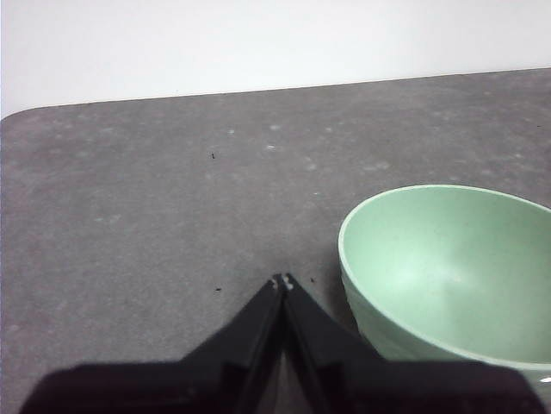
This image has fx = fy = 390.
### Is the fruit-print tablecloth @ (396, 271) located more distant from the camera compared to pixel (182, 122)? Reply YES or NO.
I don't see a fruit-print tablecloth.

### I'm wondering how far pixel (375, 327) is from the green bowl @ (452, 270). No need to be exact.
Approximately 121 mm

